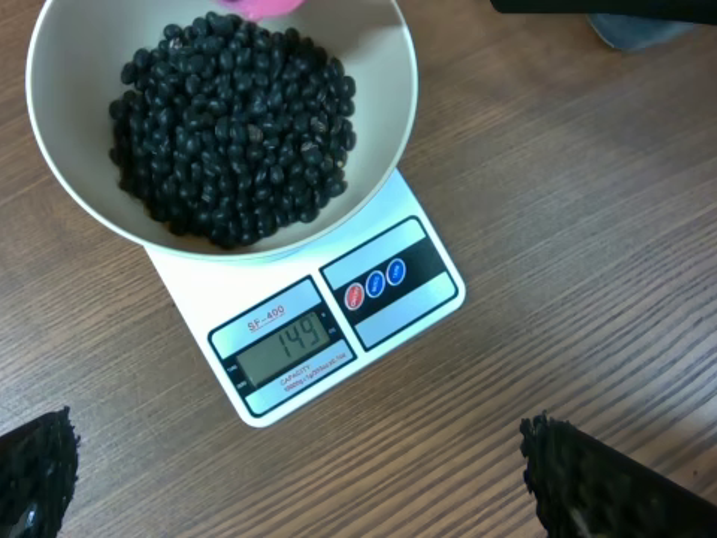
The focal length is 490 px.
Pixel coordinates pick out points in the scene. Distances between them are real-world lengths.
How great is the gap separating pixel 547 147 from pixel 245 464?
0.928 ft

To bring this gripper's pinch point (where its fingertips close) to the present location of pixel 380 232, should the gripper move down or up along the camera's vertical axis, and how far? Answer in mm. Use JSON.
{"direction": "up", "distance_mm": 55}

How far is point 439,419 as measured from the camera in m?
0.299

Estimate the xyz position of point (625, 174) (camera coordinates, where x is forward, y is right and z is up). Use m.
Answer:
(0.349, 0.181, 0.065)

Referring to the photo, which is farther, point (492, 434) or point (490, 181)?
point (490, 181)

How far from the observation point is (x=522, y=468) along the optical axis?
11.93 inches

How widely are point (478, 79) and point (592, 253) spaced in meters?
0.139

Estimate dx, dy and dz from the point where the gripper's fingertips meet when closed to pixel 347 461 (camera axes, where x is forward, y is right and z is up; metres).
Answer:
(0.191, 0.003, -0.079)

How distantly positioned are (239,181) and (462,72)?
0.188 meters

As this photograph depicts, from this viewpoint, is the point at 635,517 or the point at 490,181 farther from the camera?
the point at 490,181

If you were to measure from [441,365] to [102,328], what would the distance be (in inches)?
8.09

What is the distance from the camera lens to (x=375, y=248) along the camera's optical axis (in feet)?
0.940

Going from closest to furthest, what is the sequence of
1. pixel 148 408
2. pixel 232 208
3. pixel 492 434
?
pixel 232 208
pixel 148 408
pixel 492 434

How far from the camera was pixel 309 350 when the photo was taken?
0.901ft

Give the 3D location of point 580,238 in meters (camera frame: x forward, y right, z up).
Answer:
(0.335, 0.146, 0.020)

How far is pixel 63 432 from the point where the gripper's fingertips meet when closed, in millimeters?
47

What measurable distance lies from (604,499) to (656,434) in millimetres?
291

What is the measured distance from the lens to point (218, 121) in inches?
9.44

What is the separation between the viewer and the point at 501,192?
0.331 m

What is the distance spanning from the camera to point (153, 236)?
217 mm

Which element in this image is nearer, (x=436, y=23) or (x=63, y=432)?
(x=63, y=432)

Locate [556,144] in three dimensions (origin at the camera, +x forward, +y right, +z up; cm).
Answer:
(34.4, 13.4, 8.5)

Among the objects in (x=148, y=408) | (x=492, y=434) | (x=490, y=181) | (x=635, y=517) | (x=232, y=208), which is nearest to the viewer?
(x=635, y=517)

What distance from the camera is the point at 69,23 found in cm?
20.6

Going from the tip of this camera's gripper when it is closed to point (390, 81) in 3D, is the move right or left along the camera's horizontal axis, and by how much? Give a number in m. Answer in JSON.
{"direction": "right", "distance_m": 0.025}

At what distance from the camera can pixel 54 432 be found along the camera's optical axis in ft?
0.272

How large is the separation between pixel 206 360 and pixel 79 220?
0.116m
